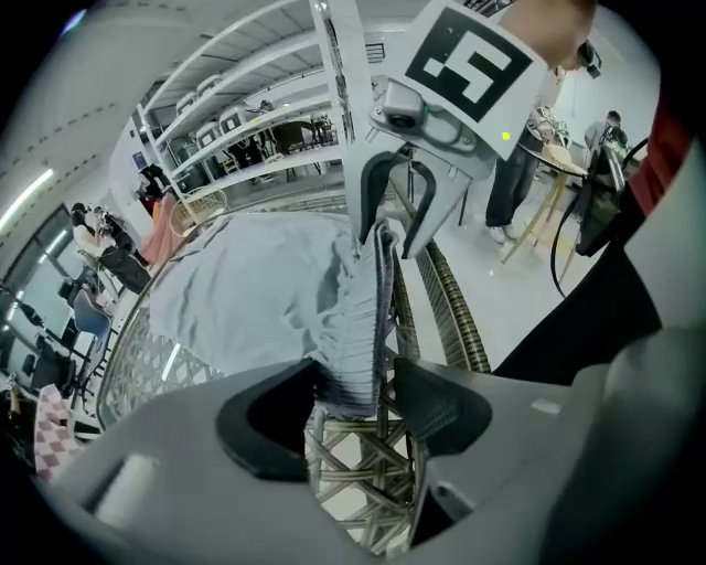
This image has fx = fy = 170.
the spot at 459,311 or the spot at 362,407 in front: the spot at 362,407
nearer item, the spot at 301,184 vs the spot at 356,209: the spot at 356,209
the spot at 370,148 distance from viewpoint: 0.117 metres
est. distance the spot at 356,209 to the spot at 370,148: 0.056 metres
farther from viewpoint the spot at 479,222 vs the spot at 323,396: the spot at 479,222
